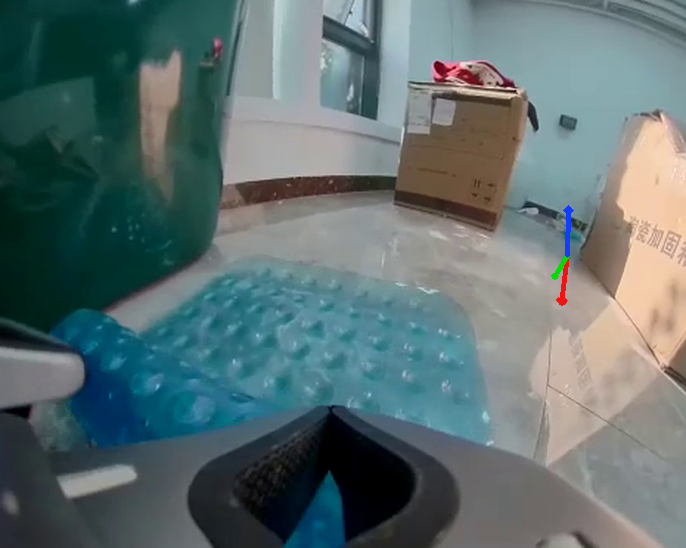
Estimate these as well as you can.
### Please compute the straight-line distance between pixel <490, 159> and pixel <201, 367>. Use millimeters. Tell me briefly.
Somewhere around 1019 mm.

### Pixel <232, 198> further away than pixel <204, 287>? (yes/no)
Yes.

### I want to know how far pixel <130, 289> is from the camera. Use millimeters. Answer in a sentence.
I'd say 274 mm.

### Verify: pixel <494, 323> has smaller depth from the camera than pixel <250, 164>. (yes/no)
Yes.

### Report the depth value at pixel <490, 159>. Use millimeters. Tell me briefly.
722 mm or so.

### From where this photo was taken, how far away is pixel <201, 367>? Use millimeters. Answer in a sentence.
It's about 190 mm away.

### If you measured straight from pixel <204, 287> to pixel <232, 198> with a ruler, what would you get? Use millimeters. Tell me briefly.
Estimated: 630 mm.

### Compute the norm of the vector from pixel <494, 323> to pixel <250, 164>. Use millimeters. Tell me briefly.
About 939 mm, straight-line.

